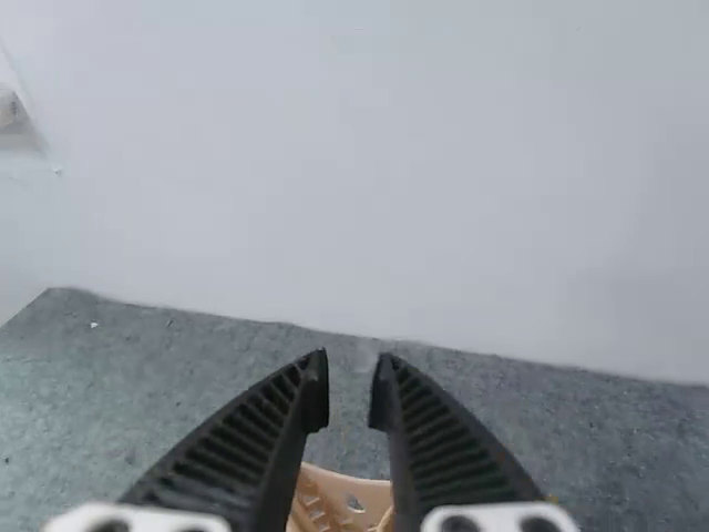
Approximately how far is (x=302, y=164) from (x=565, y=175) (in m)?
0.21

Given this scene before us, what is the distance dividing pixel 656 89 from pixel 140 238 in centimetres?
50.7

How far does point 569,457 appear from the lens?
0.40 meters

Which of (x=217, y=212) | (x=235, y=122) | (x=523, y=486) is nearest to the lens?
(x=523, y=486)

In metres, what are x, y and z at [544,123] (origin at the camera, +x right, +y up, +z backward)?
(0.126, 0.100, -0.351)

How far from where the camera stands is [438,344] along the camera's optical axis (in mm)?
523

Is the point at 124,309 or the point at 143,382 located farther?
the point at 124,309

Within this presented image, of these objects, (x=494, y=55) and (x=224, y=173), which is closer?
(x=494, y=55)

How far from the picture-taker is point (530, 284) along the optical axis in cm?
44.1

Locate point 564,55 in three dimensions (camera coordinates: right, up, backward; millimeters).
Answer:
(128, 135, -322)

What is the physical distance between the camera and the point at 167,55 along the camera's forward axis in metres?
0.41

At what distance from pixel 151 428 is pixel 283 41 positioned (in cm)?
36.2

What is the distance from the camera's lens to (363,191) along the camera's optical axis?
1.430 feet

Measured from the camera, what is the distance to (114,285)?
0.64 meters

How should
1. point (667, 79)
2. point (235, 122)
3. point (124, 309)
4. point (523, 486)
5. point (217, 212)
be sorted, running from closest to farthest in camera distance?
point (523, 486)
point (667, 79)
point (235, 122)
point (217, 212)
point (124, 309)

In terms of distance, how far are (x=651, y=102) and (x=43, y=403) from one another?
0.60 meters

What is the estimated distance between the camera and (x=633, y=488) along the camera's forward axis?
1.216ft

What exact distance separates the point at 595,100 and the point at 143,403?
0.47 meters

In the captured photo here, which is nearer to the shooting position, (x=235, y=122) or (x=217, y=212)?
(x=235, y=122)

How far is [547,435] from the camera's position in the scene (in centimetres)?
41.4

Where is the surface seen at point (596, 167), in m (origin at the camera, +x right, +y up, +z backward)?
(0.165, 0.070, -0.358)

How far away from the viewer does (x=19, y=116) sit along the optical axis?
498 mm

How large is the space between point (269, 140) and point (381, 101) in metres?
0.11
